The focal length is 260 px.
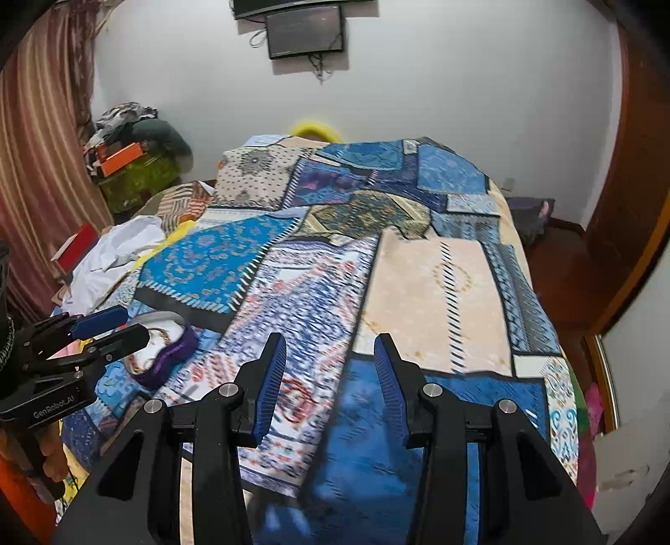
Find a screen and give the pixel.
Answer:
(305,31)

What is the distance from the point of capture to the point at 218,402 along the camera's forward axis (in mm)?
70

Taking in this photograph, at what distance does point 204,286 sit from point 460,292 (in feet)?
1.140

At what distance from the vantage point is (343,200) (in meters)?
0.504

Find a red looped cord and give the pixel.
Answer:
(295, 398)

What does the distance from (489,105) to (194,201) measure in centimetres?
158.9

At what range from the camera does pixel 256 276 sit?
35.0cm

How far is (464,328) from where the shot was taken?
244 mm

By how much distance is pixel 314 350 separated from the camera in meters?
0.224

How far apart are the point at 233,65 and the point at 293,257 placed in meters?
1.446

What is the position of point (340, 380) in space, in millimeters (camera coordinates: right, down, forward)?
(12, 84, 200)

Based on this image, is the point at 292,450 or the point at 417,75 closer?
the point at 292,450

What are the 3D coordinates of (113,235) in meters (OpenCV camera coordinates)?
(-0.812, -0.158, 0.731)

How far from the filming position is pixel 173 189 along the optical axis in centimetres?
101.3

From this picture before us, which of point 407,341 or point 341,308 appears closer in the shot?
point 407,341

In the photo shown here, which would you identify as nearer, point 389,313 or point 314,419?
point 314,419

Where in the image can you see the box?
[167,348]

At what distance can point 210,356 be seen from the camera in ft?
0.736

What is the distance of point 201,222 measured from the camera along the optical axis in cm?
61.5

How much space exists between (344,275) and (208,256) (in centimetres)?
23.7
